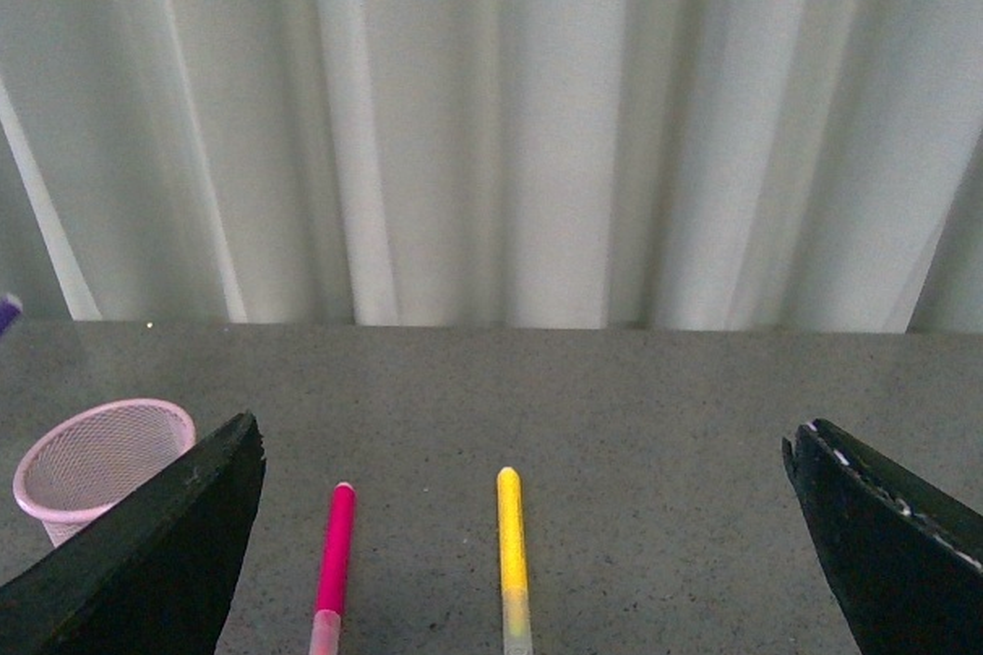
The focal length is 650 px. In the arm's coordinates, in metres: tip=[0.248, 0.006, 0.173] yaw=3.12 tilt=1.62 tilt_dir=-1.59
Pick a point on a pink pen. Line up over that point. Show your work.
Pink pen: at (343, 501)
Going straight down, the gripper lands: below the picture
Error right in the picture ≈ -0.099 m
Error up in the picture ≈ 0.252 m
Picture right, in the arm's axes = (cos(yaw), sin(yaw)) = (cos(3.12), sin(3.12)) = (-1.000, 0.022)
Picture up, in the arm's axes = (-sin(yaw), cos(yaw)) = (-0.022, -1.000)
Move = error right · picture right + error up · picture up = -0.099 · (-1.000, 0.022) + 0.252 · (-0.022, -1.000) = (0.093, -0.254) m
New position = tip + move = (0.248, 0.006) + (0.093, -0.254) = (0.341, -0.248) m
Length of the move = √(0.093² + (-0.254)²) = 0.270 m
Lined up to begin with (within 0.02 m)? 0.270 ≥ 0.02, so no
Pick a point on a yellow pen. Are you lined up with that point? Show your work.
Yellow pen: at (508, 485)
Going straight down, the gripper lands: below the picture
Error right in the picture ≈ 0.015 m
Error up in the picture ≈ 0.260 m
Picture right, in the arm's axes = (cos(yaw), sin(yaw)) = (cos(3.12), sin(3.12)) = (-1.000, 0.022)
Picture up, in the arm's axes = (-sin(yaw), cos(yaw)) = (-0.022, -1.000)
Move = error right · picture right + error up · picture up = 0.015 · (-1.000, 0.022) + 0.260 · (-0.022, -1.000) = (-0.021, -0.260) m
New position = tip + move = (0.248, 0.006) + (-0.021, -0.260) = (0.227, -0.254) m
Length of the move = √((-0.021)² + (-0.260)²) = 0.261 m
Lined up (within 0.02 m)? 0.261 ≥ 0.02, so no
